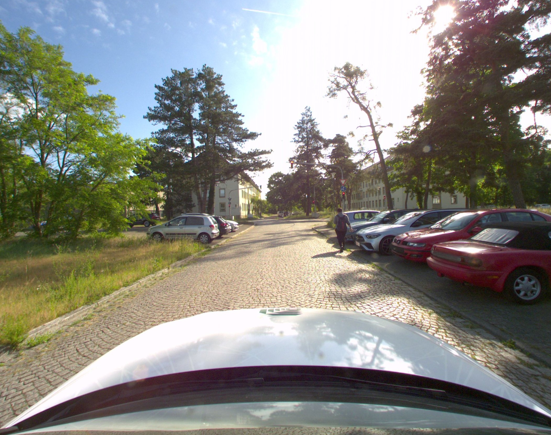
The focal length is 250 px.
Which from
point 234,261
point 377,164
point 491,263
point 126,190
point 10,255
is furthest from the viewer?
point 377,164

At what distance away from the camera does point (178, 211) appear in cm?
5514

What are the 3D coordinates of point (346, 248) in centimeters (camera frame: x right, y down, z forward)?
(292, 125, 1047)

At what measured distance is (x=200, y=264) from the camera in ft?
26.2

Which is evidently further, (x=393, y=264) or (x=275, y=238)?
(x=275, y=238)

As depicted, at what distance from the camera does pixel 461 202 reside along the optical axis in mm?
60990

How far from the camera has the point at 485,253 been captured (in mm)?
4144

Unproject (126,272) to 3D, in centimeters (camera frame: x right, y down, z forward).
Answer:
(-383, 139, 656)

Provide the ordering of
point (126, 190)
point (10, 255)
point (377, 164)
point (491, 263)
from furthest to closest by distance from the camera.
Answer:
point (377, 164), point (126, 190), point (10, 255), point (491, 263)

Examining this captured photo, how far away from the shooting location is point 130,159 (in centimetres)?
1156

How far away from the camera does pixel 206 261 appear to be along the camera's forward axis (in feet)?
27.6

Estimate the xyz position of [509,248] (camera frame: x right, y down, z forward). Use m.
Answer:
(3.80, 0.50, 4.11)

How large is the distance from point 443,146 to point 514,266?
11403 millimetres

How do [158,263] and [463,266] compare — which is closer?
[463,266]

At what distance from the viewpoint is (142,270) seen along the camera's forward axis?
22.1ft

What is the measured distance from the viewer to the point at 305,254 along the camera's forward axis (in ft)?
29.1

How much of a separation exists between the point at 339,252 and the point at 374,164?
2657 cm

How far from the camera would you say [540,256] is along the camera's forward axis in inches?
157

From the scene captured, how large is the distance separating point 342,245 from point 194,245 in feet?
19.7

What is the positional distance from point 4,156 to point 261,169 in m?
24.4

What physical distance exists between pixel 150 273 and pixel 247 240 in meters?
7.46

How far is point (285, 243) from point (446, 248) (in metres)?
7.93
